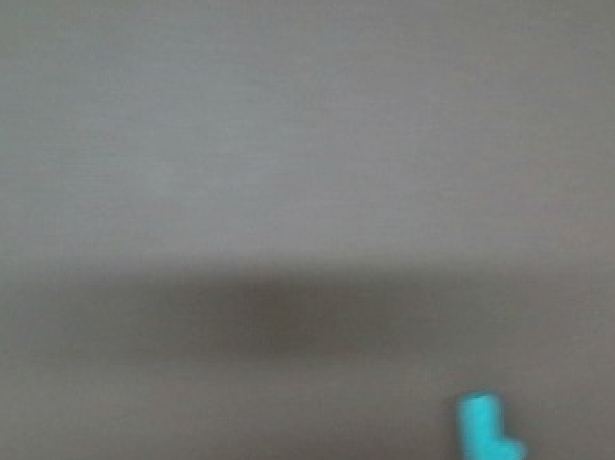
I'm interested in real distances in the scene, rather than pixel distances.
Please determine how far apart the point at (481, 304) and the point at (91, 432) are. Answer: approx 13.7cm
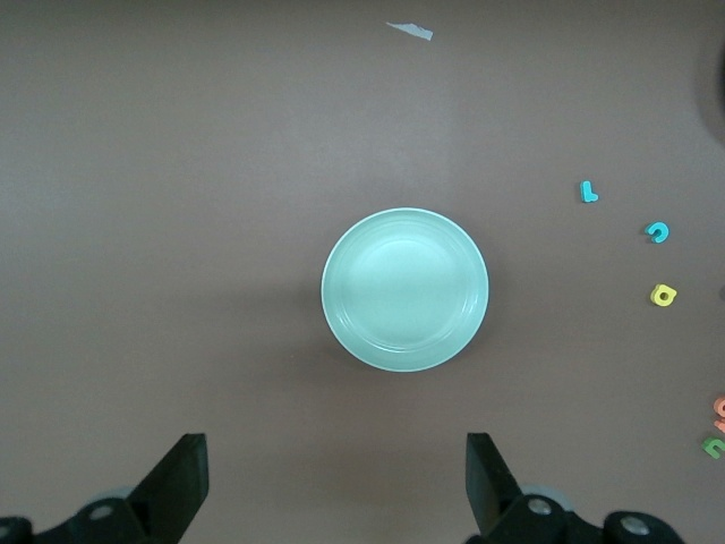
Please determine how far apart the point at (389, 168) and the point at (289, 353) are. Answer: approx 26.1cm
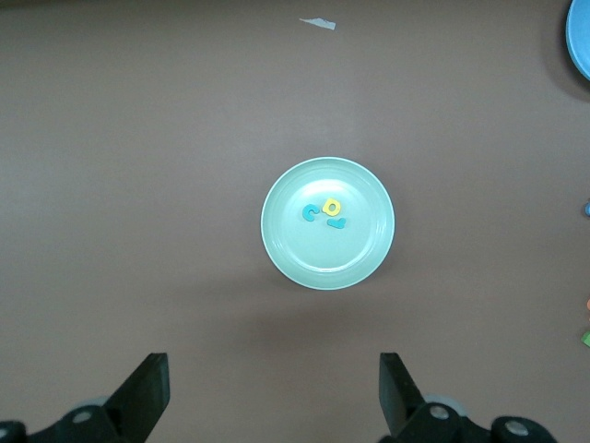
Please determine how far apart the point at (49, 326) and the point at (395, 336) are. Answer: approx 55.5cm
